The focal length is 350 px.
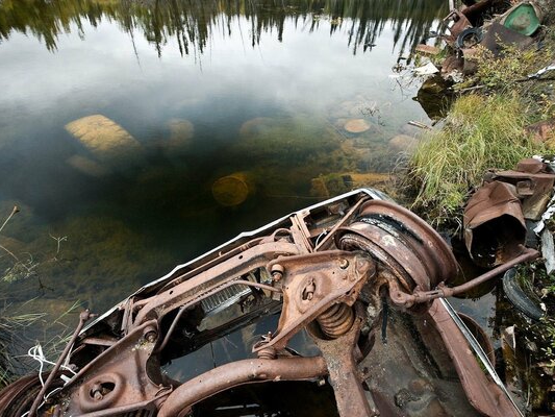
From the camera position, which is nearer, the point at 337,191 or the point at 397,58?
the point at 337,191

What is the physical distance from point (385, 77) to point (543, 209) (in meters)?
6.94

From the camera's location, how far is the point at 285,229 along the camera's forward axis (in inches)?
112

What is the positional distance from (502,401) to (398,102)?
23.6 feet

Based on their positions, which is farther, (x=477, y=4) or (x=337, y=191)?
(x=477, y=4)

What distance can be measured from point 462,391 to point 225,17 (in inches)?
541

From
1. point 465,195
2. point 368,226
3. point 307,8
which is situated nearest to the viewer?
point 368,226

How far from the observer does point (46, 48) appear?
9619mm

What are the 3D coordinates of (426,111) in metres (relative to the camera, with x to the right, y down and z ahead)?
(3.30, -2.16, 7.80)

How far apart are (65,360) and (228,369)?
123cm

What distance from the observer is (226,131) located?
22.5 ft

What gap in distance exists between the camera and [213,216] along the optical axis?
5113 millimetres

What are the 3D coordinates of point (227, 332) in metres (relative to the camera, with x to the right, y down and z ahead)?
(-0.47, 1.16, 3.30)

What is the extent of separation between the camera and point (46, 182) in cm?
553

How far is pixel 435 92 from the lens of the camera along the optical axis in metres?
8.42

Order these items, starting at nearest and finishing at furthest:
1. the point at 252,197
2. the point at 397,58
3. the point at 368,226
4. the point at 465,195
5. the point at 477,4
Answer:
the point at 368,226, the point at 465,195, the point at 252,197, the point at 477,4, the point at 397,58

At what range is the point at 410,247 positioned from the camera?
170cm

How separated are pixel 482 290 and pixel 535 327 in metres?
0.58

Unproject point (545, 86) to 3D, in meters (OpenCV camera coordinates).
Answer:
(4.12, -1.89, 5.43)

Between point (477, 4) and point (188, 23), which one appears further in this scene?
point (188, 23)

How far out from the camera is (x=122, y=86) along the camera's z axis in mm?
8241

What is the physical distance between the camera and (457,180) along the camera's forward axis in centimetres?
468

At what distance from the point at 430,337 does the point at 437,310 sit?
20 cm
